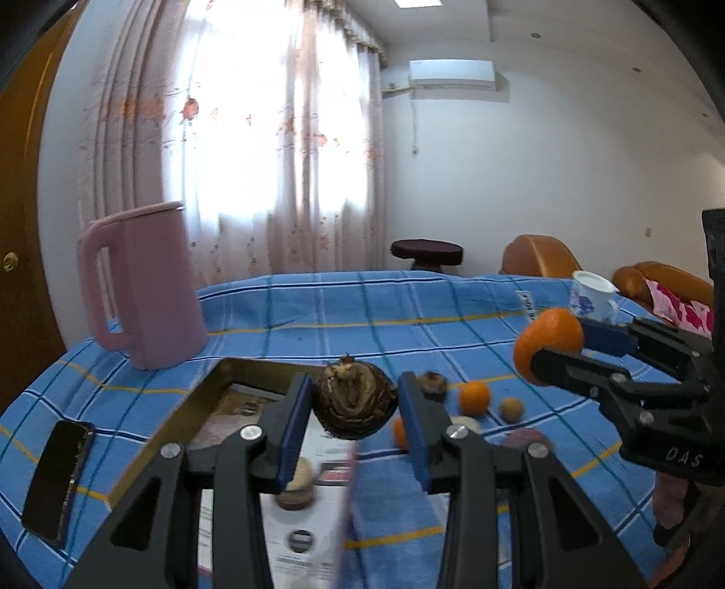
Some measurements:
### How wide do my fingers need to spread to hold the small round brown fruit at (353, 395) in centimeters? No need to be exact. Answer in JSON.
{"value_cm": 4}

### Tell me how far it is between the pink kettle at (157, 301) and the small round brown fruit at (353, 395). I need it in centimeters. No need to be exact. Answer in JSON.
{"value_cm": 31}

